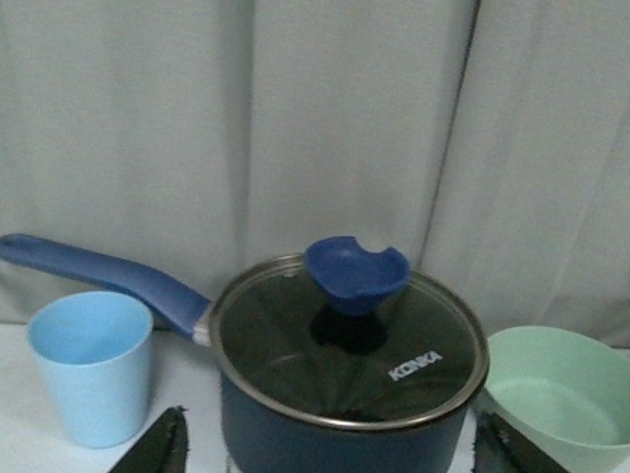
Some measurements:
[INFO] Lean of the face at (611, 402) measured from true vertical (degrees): 23°
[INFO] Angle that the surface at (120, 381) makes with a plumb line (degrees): 8°
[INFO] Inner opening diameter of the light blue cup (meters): 0.070 m
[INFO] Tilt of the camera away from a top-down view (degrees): 61°
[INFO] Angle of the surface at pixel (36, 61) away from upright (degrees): 5°
